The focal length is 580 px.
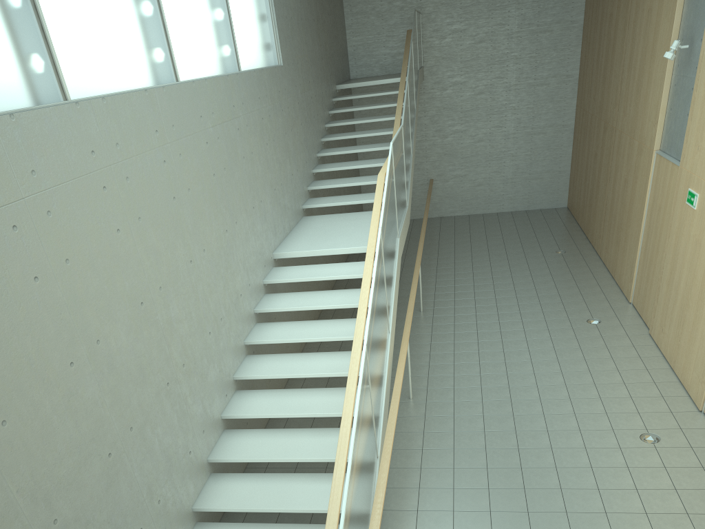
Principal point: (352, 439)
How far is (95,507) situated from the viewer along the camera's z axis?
143 inches

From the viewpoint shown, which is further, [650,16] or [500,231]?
[500,231]

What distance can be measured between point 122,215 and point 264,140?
358cm

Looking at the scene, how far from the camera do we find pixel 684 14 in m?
6.61

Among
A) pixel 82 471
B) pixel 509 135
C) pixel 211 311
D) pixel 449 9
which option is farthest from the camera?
pixel 509 135

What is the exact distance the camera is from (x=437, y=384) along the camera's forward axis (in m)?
7.22

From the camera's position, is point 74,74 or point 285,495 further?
point 285,495

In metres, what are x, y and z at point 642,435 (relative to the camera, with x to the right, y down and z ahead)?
(2.92, -0.04, 5.89)

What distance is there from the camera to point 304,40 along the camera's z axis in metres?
8.78

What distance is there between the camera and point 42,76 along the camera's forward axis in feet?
10.7

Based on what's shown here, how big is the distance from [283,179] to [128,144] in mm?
3924

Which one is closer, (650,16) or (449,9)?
(650,16)

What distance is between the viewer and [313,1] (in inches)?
369

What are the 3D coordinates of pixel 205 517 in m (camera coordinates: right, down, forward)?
(-1.31, 0.69, 5.20)

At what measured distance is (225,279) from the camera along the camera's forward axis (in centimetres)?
570

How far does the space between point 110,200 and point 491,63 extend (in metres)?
11.2

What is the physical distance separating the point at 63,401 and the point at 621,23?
32.8 ft

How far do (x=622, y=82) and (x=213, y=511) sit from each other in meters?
8.88

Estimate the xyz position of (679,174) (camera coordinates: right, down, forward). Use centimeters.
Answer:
(369, -299, 660)

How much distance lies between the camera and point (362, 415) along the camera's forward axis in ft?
13.8

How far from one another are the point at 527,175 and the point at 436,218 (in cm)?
219

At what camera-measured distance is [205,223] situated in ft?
17.3

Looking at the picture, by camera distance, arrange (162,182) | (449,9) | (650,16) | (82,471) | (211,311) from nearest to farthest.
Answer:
(82,471)
(162,182)
(211,311)
(650,16)
(449,9)
